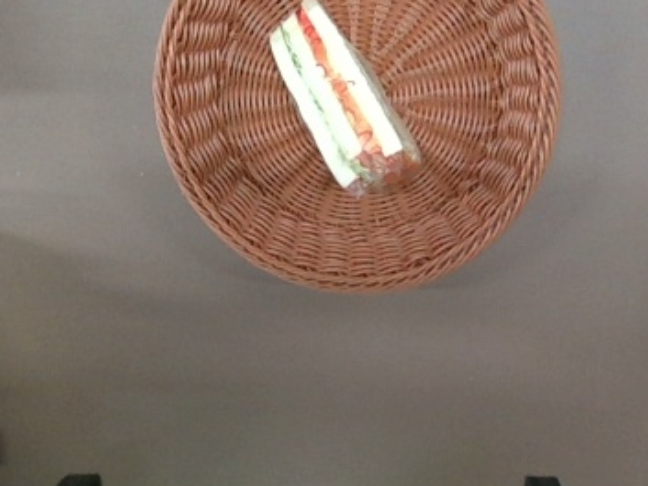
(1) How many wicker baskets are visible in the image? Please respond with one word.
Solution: One
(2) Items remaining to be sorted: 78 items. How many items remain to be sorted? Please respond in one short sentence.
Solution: There are 78 items remaining to be sorted.
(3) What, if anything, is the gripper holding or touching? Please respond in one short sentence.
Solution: The gripper is not holding or touching anything.
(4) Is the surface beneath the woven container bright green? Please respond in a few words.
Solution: No, it is grey.
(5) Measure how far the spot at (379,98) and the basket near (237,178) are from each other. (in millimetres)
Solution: 157mm
